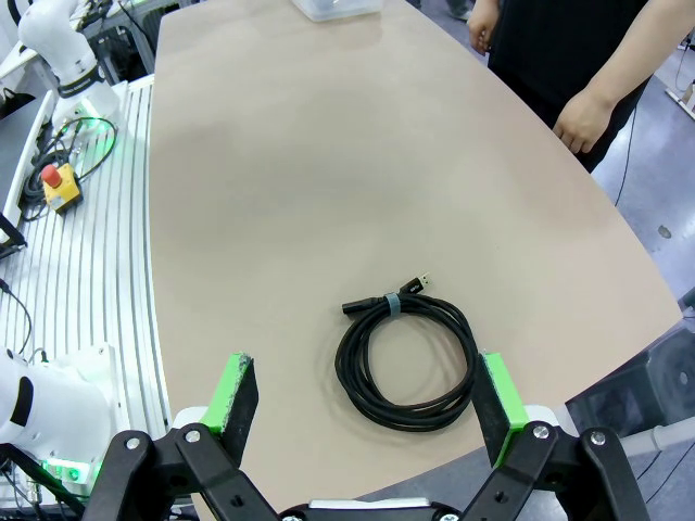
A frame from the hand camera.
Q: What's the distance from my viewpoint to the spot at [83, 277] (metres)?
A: 0.614 m
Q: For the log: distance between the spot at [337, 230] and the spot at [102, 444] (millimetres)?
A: 447 mm
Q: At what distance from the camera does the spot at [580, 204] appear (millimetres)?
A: 455 mm
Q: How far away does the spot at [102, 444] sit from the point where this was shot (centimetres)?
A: 44.4 cm
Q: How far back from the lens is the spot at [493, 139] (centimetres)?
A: 51.8 cm
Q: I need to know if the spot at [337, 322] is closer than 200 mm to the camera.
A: No
